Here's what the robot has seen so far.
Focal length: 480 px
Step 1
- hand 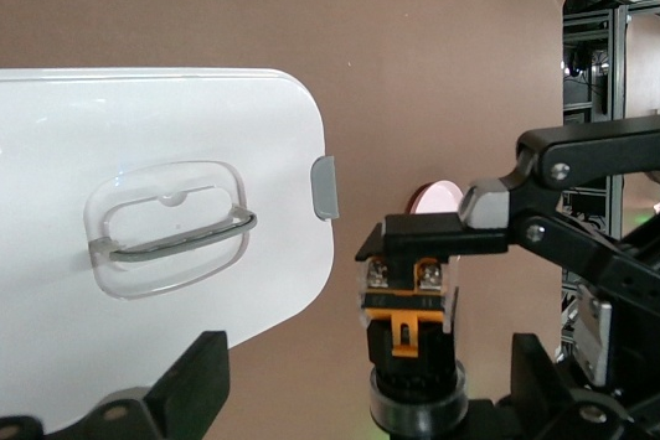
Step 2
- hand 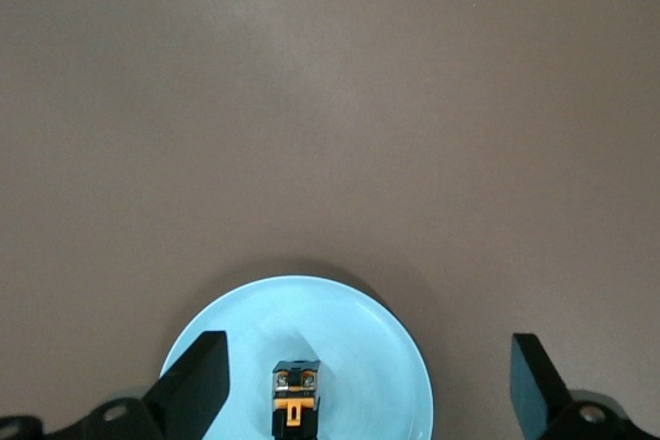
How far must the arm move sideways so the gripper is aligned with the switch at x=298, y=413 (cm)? Left 5.3 cm.
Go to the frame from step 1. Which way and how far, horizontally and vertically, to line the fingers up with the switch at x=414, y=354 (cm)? Right 1.5 cm, up 0.1 cm.
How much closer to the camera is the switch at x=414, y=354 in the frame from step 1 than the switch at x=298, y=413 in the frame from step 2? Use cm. 13.3 cm.
